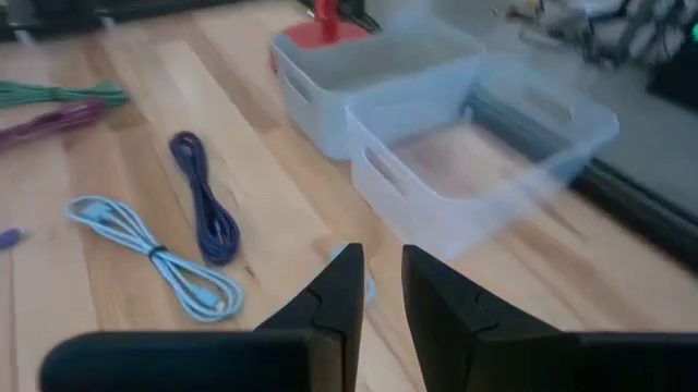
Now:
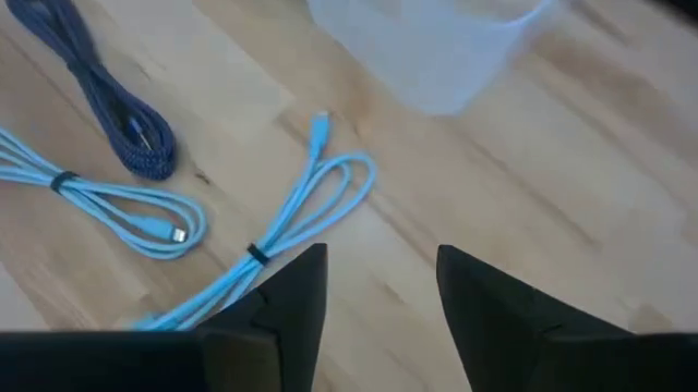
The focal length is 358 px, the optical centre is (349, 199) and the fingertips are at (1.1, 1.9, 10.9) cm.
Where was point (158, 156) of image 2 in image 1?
[225, 247]
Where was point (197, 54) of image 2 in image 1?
[271, 193]
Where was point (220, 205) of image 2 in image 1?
[255, 292]
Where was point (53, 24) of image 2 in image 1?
[191, 159]
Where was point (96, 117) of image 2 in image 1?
[195, 217]
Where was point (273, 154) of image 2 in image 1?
[303, 265]
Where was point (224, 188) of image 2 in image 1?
[261, 281]
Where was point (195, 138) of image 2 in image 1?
[252, 245]
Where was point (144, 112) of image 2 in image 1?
[225, 218]
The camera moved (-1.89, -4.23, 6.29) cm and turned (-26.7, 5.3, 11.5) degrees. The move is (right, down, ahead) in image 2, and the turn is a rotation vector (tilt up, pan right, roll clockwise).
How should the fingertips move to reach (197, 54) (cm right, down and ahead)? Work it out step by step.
Same point in image 1: (271, 193)
Lens distortion: small, but the point shifts too little to triangulate reliably
Estimated depth ~ 22.0 cm
Right of the camera = (x - centre x) * depth / focal length = (197 - 349) * 22.0 / 358 = -9.3 cm
Down from the camera = (y - centre y) * depth / focal length = (54 - 199) * 22.0 / 358 = -8.9 cm
From the fingertips = (right, down, depth) - fingertips = (-9.3, -8.9, 22.0) - (1.1, 1.9, 10.9) = (-10.4, -10.8, 11.1) cm
Between the fingers? no
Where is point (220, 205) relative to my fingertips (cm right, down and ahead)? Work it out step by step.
Same point in image 1: (255, 292)
Lens distortion: small
Without the rotation = (255, 292) rotated by (26.7, -5.3, -11.5) degrees = (225, 144)
Disparity in y = 144 - 205 = -61 px
Pixels from centre = 144 - 199 = -55 px
Depth = (focal length * move down - pixels from centre * move ahead) / disparity = (358 * (-4.23) - (-55) * 6.29) / (-61) = (-1514.34 - (-345.95)) / (-61) = -1168.39 / (-61) = 19.2 cm
Right of the camera = (x - centre x) * depth / focal length = (220 - 349) * 19.2 / 358 = -6.9 cm
Down from the camera = (y - centre y) * depth / focal length = (205 - 199) * 19.2 / 358 = 0.3 cm
From the fingertips = (right, down, depth) - fingertips = (-6.9, 0.3, 19.2) - (1.1, 1.9, 10.9) = (-8.0, -1.6, 8.3) cm
Between the fingers? no
